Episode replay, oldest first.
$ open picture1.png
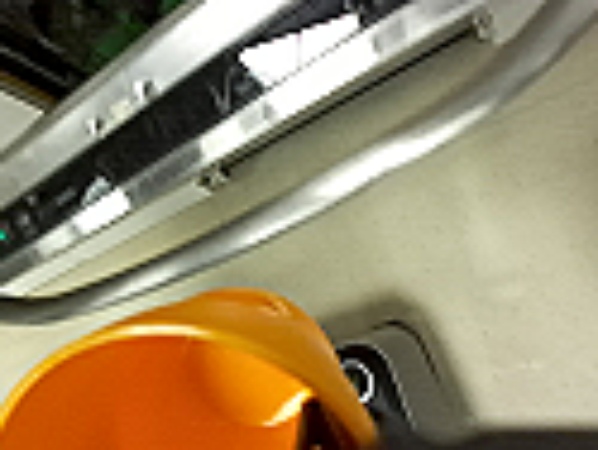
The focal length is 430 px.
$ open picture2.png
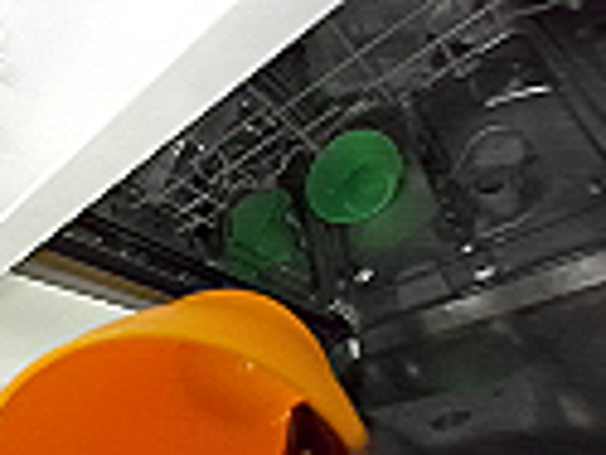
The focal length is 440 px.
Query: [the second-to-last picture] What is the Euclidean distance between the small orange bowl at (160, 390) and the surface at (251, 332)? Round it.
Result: 7 centimetres
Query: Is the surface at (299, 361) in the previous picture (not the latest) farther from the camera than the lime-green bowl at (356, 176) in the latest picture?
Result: no
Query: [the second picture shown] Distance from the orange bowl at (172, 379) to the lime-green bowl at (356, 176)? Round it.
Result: 61 centimetres
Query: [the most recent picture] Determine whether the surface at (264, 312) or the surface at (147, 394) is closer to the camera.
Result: the surface at (264, 312)
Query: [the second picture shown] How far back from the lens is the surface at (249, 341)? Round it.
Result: 10 centimetres
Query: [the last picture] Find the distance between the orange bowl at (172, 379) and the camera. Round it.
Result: 15 centimetres
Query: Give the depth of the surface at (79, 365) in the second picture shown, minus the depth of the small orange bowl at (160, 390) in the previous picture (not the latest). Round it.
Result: -4 centimetres
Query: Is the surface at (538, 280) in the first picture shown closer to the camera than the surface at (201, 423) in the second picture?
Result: no
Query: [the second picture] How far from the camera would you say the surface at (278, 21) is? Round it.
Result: 17 centimetres
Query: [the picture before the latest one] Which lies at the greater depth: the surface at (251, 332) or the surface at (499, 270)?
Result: the surface at (499, 270)
